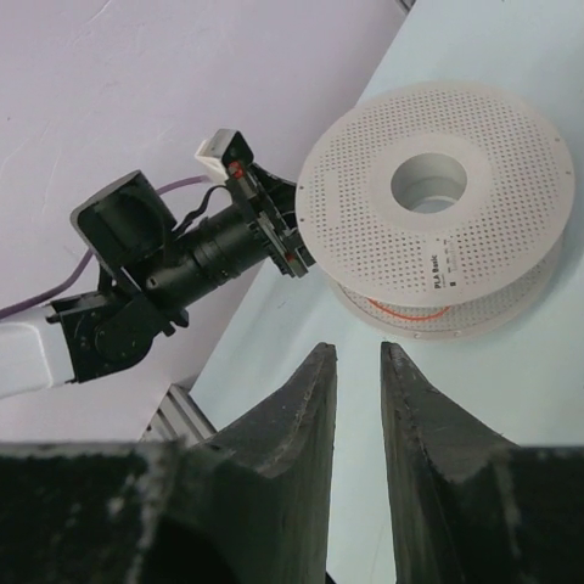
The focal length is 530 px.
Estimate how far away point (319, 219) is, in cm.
37.8
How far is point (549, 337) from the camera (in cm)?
39.9
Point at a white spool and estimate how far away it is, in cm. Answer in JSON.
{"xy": [436, 181], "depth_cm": 40.4}
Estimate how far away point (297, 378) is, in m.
0.113
